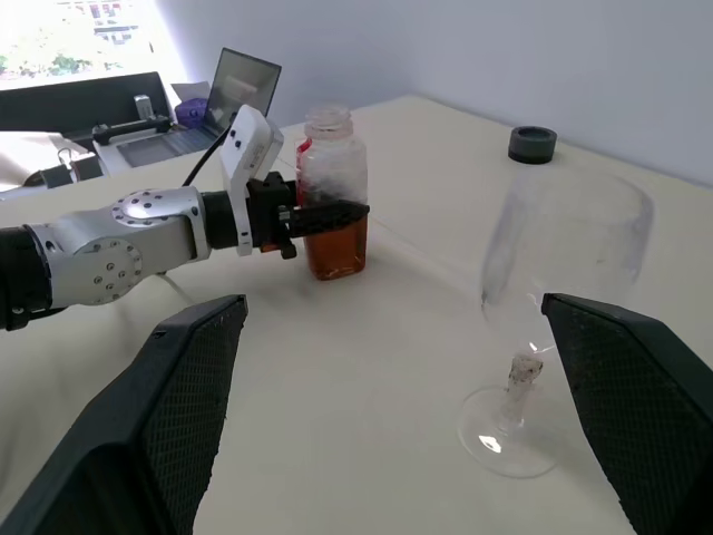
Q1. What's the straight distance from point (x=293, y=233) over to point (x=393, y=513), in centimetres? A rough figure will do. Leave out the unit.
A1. 21

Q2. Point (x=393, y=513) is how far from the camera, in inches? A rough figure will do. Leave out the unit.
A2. 9

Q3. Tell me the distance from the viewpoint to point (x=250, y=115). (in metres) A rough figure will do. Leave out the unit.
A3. 0.31

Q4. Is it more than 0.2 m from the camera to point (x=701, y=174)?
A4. Yes

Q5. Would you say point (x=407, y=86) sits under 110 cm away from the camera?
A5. Yes

